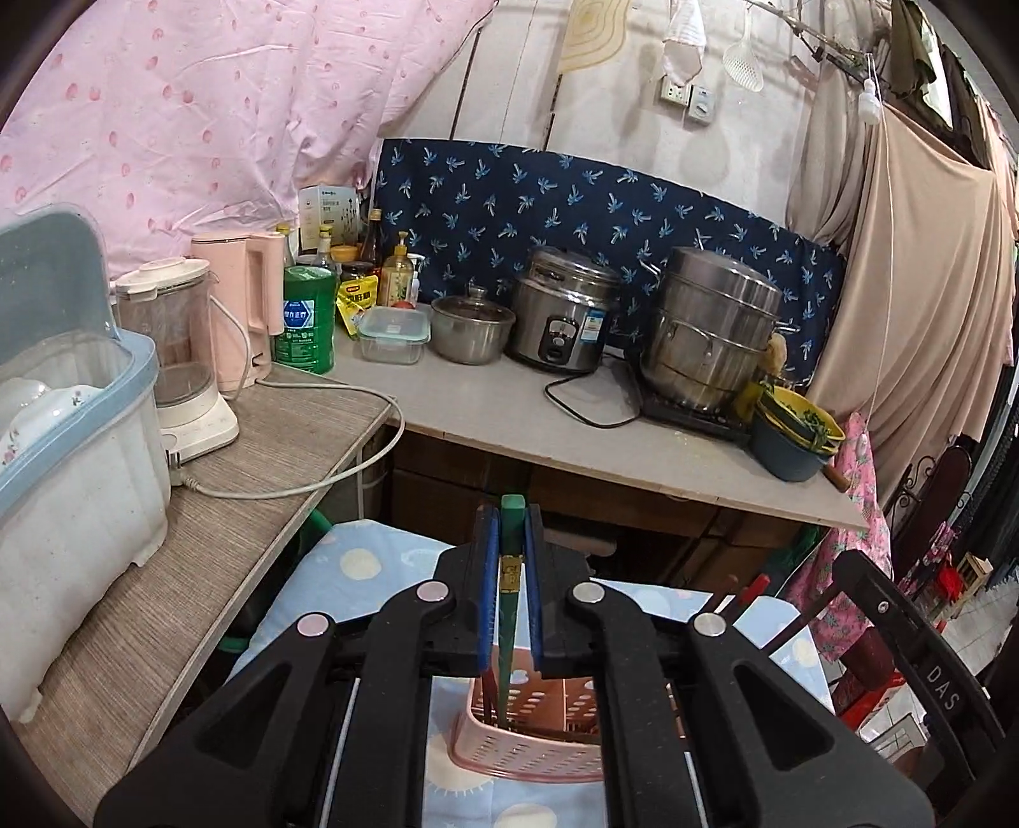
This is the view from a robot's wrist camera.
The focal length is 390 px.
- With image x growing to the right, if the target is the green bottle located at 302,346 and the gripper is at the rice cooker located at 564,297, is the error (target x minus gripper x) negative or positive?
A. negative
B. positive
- A.
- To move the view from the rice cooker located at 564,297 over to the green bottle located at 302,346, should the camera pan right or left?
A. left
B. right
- A.
